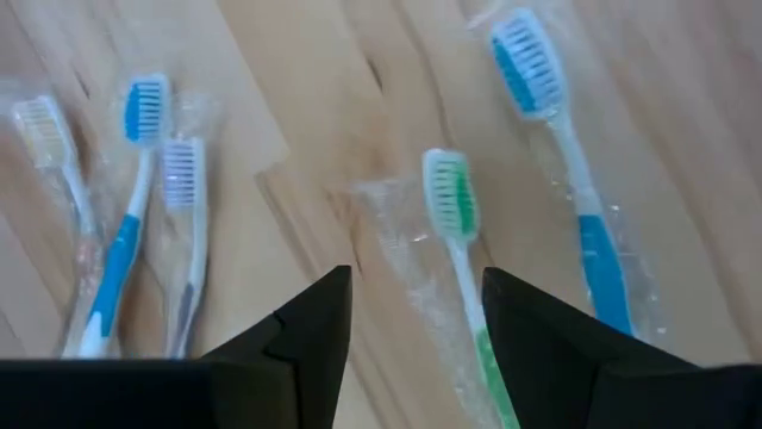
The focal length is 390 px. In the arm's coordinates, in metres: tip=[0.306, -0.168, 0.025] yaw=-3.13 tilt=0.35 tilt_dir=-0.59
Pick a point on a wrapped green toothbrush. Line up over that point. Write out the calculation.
Wrapped green toothbrush: at (453, 227)
Going straight down, the gripper lands at: (437, 250)
Gap right in the image ≈ 0.006 m
Gap up in the image ≈ 0.011 m
Image right, in the arm's axes = (cos(yaw), sin(yaw)) = (cos(-3.13), sin(-3.13)) = (-1.000, -0.012)
Image up, in the arm's axes = (-sin(yaw), cos(yaw)) = (0.012, -1.000)
Move = gap right × image right + gap up × image up = 0.006 × (-1.000, -0.012) + 0.011 × (0.012, -1.000) = (-0.006, -0.011) m
New position = tip + move = (0.306, -0.168) + (-0.006, -0.011) = (0.300, -0.179) m
Distance to move = √((-0.006)² + (-0.011)²) = 0.013 m
Already lined up (within 0.02 m)? 0.013 < 0.02, so yes
